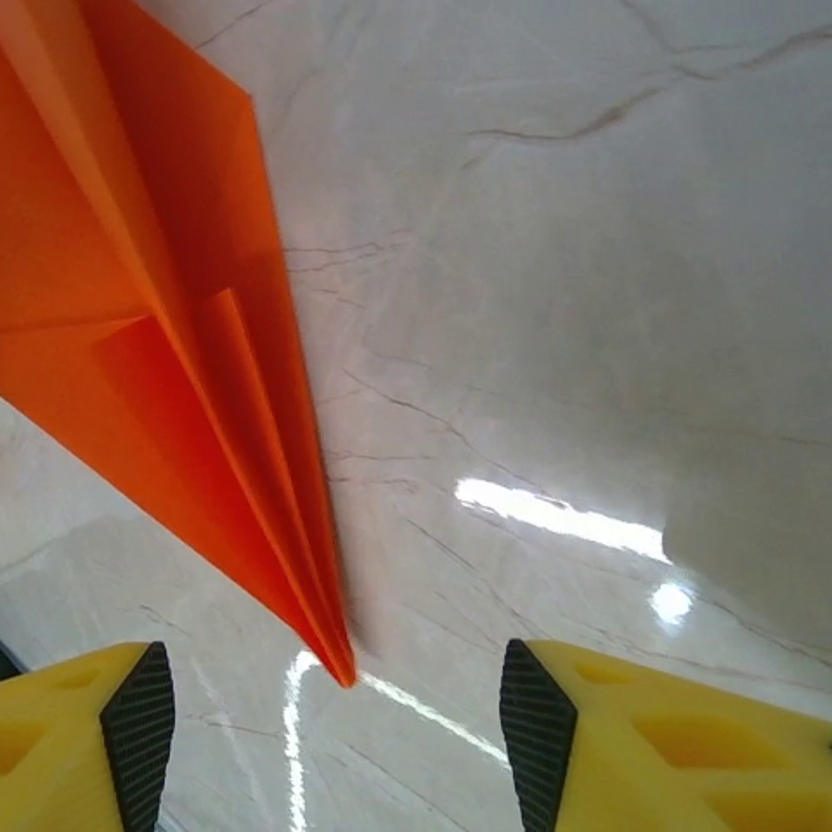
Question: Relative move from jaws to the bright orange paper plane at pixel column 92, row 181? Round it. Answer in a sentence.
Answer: You'd move 5 cm to the left, 5 cm up and 8 cm forward.

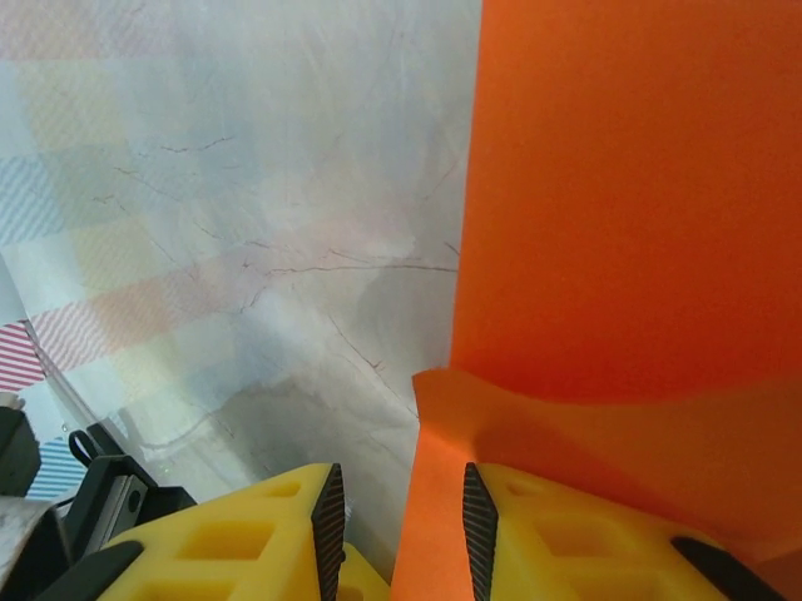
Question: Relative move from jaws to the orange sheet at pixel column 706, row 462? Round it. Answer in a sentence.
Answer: You'd move 4 cm to the right, 3 cm up and 2 cm back.

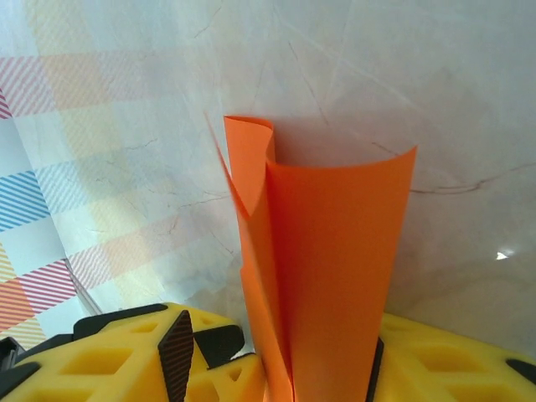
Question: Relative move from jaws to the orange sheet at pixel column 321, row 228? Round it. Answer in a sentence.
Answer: You'd move 1 cm to the right, 4 cm up and 1 cm back.

